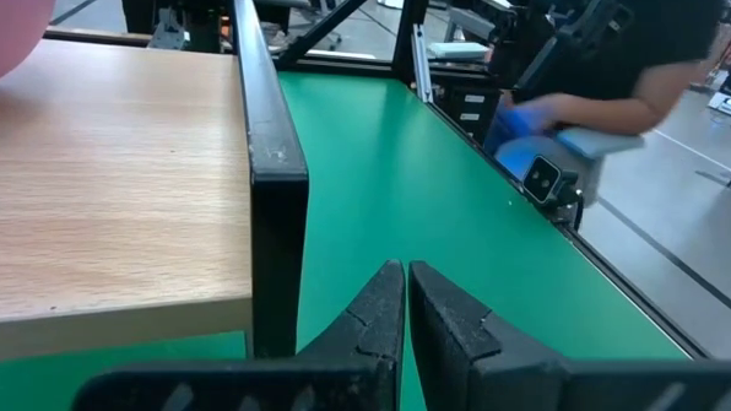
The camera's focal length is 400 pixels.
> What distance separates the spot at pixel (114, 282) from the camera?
96 millimetres
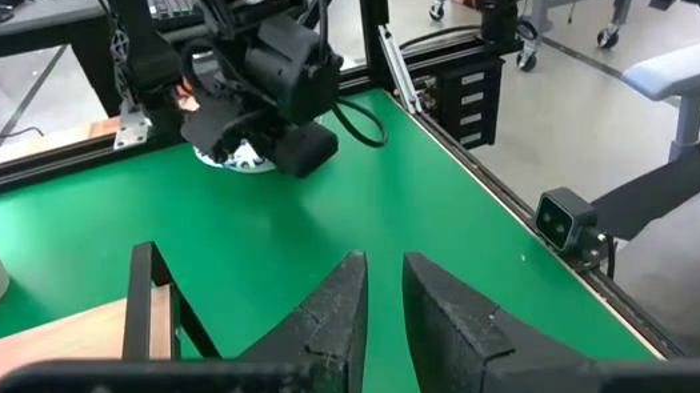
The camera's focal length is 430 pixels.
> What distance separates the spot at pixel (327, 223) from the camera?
501 millimetres
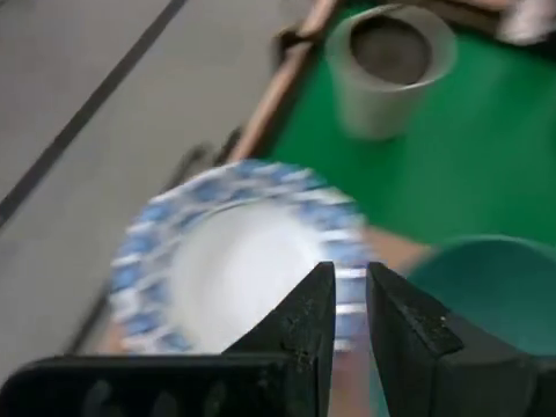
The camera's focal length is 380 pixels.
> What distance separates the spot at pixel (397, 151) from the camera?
536 millimetres
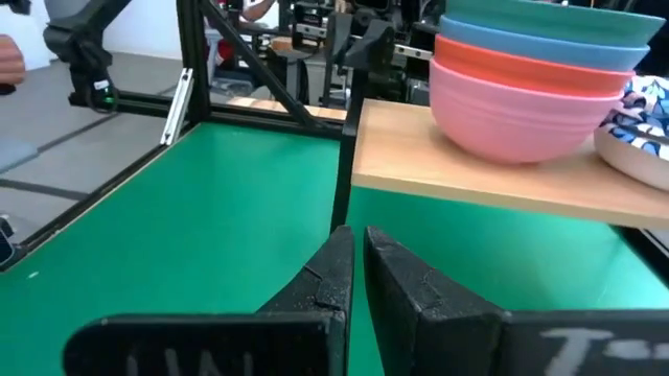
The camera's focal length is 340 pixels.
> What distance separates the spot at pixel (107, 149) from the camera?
2177 millimetres
